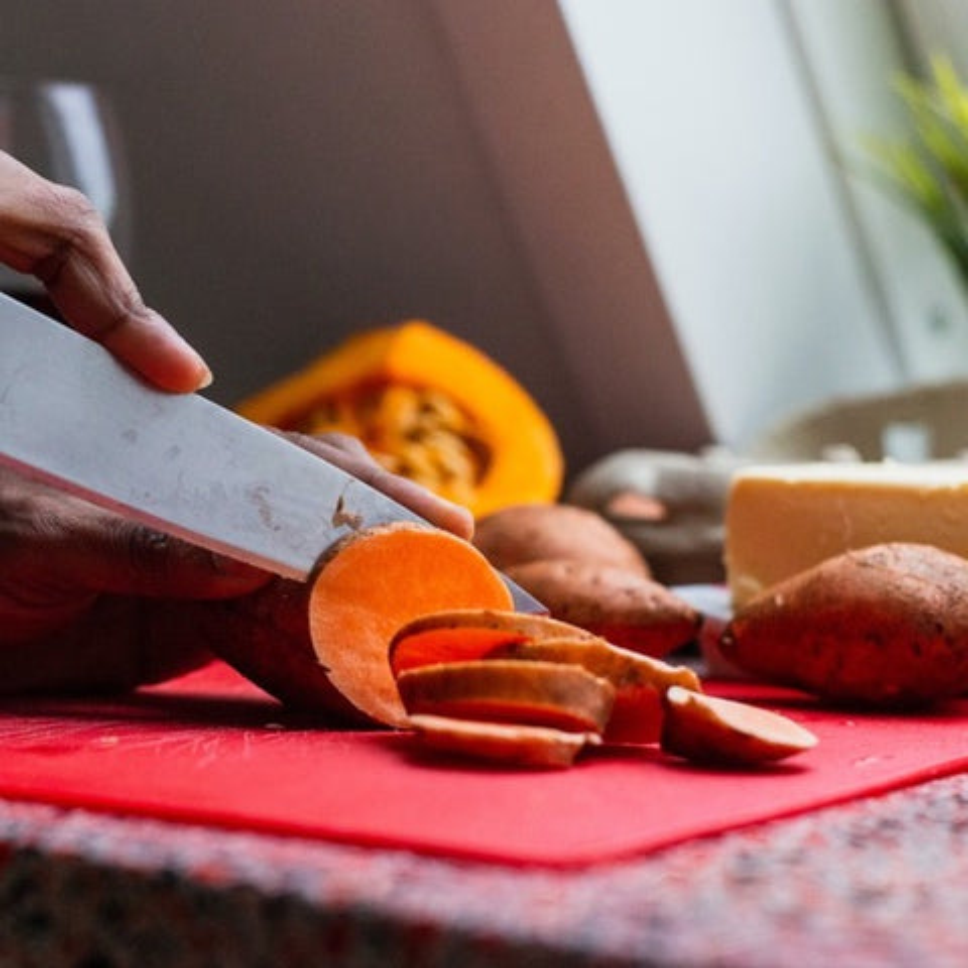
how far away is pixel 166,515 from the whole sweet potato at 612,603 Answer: roughly 199 millimeters
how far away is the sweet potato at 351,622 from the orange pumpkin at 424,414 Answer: roughly 523 millimeters
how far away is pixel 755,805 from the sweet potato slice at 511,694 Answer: roughly 82 millimeters
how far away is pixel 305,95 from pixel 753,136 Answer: roughly 246 millimeters
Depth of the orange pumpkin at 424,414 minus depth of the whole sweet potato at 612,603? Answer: roughly 405 millimeters
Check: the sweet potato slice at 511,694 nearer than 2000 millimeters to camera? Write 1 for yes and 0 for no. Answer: 1
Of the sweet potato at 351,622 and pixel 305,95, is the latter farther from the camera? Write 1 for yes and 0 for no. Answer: 1
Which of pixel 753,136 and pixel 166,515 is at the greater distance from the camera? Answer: pixel 753,136
